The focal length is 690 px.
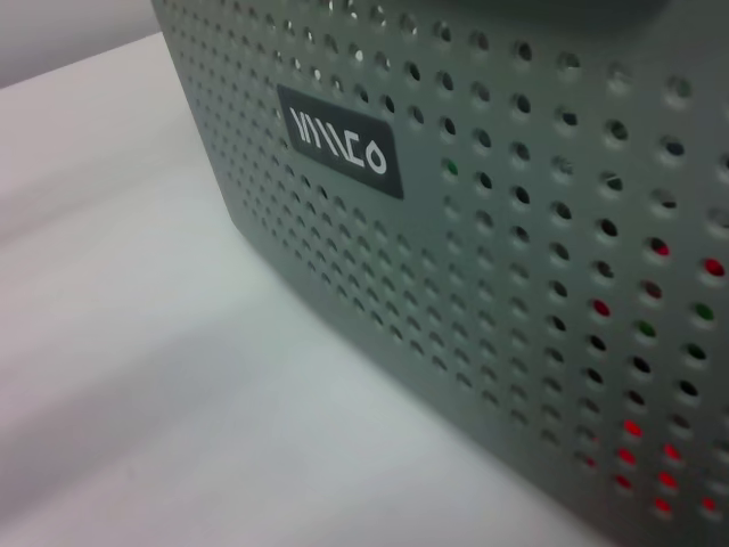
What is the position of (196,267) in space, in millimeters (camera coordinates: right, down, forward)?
(-85, -5, 335)

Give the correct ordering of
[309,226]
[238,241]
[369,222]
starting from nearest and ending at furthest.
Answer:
1. [369,222]
2. [309,226]
3. [238,241]

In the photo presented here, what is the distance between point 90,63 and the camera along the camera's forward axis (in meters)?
0.594

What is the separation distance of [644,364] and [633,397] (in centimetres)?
1.1

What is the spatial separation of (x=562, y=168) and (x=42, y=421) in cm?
22.8

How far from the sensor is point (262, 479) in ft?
0.772

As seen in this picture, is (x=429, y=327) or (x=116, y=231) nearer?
(x=429, y=327)

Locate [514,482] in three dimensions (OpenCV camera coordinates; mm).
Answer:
(45, 65, 220)

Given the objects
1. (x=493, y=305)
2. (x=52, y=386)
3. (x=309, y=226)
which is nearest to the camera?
(x=493, y=305)

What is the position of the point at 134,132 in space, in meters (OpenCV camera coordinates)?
(-0.158, -0.097, 0.466)

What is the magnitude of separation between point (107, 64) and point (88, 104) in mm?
83

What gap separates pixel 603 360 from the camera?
15.2cm

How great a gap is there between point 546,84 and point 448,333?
9.1cm

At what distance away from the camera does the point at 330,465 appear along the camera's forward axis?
0.774 feet

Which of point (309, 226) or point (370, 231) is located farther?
point (309, 226)

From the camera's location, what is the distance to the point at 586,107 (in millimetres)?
120

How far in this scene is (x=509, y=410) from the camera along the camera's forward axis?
0.195 meters

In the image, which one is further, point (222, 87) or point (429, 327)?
point (222, 87)

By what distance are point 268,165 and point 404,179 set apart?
0.085 m

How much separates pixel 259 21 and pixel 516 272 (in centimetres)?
10.0

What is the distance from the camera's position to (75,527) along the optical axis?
0.757 feet

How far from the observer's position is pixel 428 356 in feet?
0.708

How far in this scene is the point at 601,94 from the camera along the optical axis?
116mm
